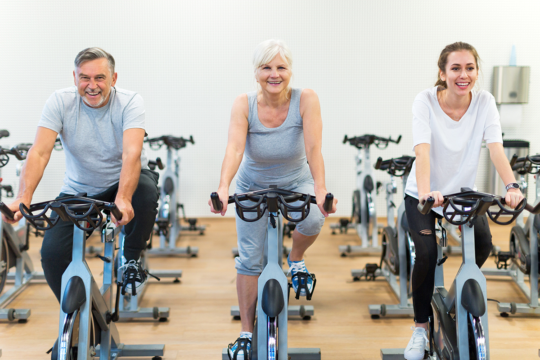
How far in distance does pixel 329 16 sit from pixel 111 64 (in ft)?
11.5

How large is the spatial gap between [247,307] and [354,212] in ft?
8.31

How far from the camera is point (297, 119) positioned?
2018 millimetres

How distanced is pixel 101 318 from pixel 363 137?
2.69m

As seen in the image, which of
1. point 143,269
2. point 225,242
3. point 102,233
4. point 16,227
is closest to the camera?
point 102,233

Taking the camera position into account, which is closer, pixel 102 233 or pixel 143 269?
pixel 102 233

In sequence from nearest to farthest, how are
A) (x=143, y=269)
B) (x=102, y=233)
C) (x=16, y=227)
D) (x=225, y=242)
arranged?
1. (x=102, y=233)
2. (x=143, y=269)
3. (x=16, y=227)
4. (x=225, y=242)

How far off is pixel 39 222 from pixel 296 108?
8.42ft

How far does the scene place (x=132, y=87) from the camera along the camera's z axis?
16.6 ft

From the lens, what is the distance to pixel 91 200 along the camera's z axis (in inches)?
65.1

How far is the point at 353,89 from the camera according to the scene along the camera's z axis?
16.8ft

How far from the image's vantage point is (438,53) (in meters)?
5.04

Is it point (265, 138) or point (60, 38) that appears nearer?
point (265, 138)

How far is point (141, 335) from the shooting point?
2568 mm

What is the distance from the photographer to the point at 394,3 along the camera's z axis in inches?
197

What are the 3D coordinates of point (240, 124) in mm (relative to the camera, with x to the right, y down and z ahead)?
(-130, -249, 2008)

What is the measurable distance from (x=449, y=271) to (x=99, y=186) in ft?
8.99

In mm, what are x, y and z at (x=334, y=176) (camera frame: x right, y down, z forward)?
(755, -45, 5246)

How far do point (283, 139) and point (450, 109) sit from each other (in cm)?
77

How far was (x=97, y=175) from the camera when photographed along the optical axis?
2.18 metres

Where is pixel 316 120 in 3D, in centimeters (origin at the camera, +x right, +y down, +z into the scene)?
(20, -26, 199)

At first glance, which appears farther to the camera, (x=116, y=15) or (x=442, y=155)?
(x=116, y=15)

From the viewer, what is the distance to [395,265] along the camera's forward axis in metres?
2.97
